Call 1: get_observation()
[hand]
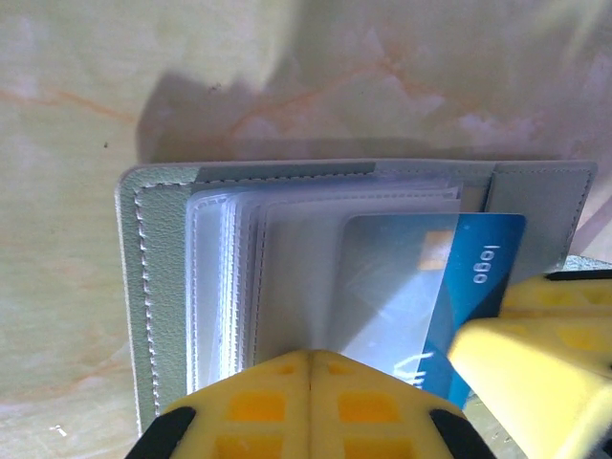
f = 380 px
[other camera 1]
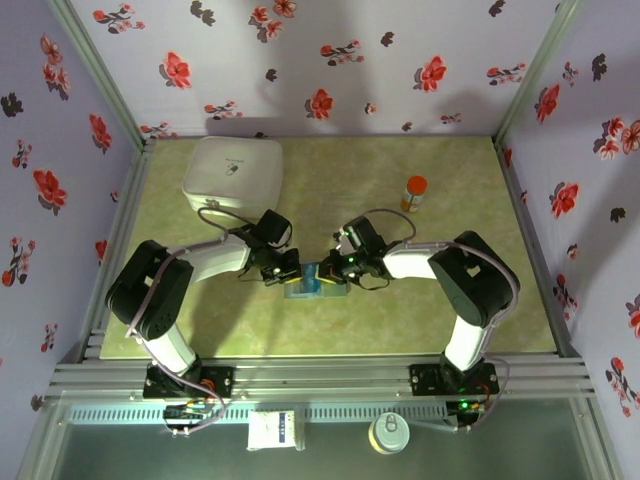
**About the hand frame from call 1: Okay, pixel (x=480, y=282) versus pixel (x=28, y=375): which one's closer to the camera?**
pixel (x=28, y=375)

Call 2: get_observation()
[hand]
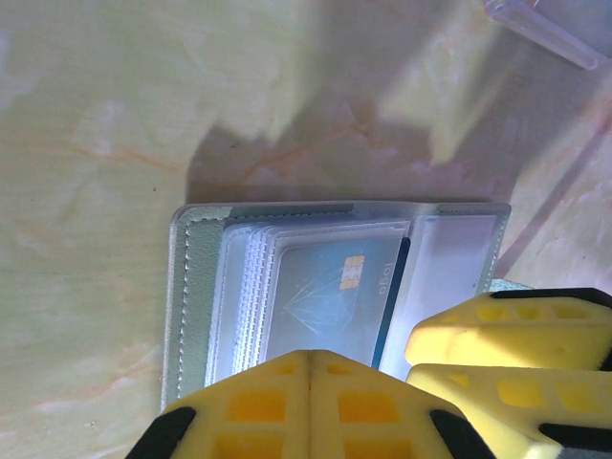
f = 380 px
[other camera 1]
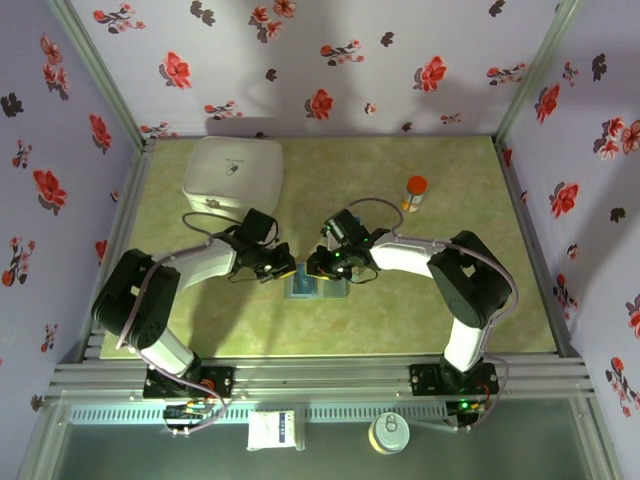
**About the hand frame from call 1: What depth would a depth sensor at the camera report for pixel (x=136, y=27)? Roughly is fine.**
0.06 m

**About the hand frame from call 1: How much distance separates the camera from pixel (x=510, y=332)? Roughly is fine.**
0.10 m

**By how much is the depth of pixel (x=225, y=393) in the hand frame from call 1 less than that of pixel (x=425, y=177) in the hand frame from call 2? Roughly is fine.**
0.07 m

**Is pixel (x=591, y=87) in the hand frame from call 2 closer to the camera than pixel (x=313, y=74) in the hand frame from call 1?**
no

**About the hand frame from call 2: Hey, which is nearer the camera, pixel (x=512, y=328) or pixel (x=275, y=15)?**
pixel (x=275, y=15)

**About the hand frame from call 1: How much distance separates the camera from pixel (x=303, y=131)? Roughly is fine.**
0.08 m

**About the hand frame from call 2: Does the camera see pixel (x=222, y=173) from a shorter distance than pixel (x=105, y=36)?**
no

